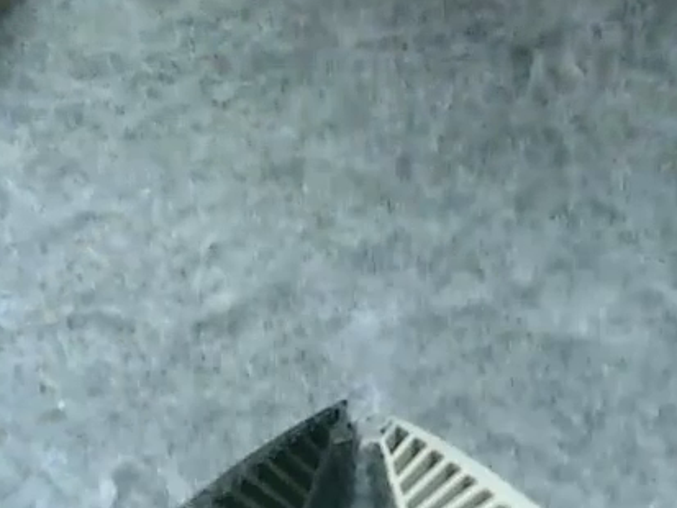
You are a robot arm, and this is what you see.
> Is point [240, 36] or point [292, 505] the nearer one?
Point [292, 505], I think.
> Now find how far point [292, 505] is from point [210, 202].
Approximately 8.4 cm.
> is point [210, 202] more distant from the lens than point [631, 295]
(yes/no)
Yes
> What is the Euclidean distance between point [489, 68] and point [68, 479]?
approx 12.9 cm
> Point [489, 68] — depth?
The camera is 17.4 cm from point [489, 68].
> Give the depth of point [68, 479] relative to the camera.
Its depth is about 15.5 cm.
